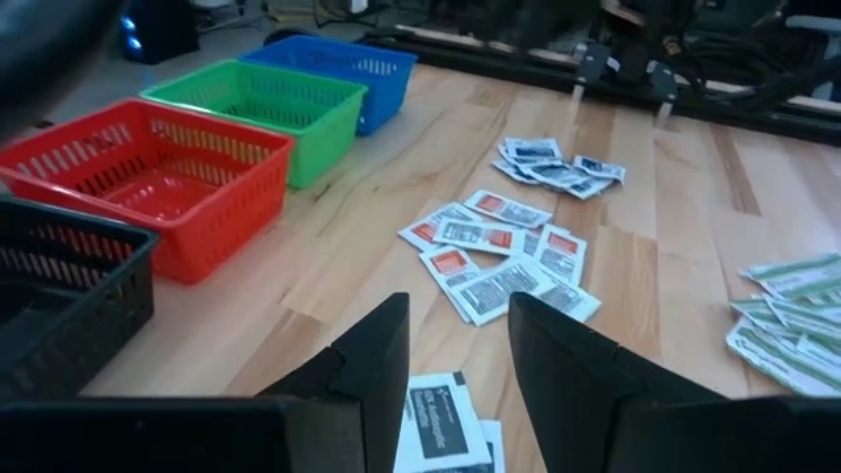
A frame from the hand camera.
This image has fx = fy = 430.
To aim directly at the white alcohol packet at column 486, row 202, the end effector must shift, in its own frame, down.
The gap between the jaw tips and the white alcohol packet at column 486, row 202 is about 9.6 in.
